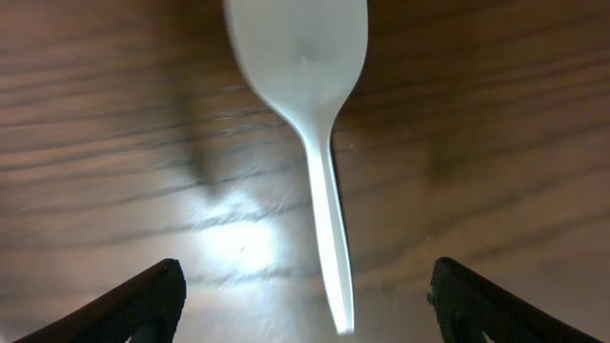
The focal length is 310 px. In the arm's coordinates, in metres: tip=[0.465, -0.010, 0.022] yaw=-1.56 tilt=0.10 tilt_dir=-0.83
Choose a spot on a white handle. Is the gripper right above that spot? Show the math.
White handle: pixel (334, 252)
Where the gripper would land: (296, 230)
Gap right in the image ≈ 0.016 m
Gap up in the image ≈ -0.011 m
Image right, in the arm's axes = (cos(yaw), sin(yaw)) = (cos(-1.56), sin(-1.56)) = (0.011, -1.000)
Image up, in the arm's axes = (-sin(yaw), cos(yaw)) = (1.000, 0.011)
Move = gap right × image right + gap up × image up = 0.016 × (0.011, -1.000) + (-0.011) × (1.000, 0.011) = (-0.011, -0.016) m
Target = tip + move = (0.465, -0.010) + (-0.011, -0.016) = (0.454, -0.026) m
Length of the move = √((-0.011)² + (-0.016)²) = 0.019 m
Lined up (within 0.02 m)? 0.019 < 0.02, so yes
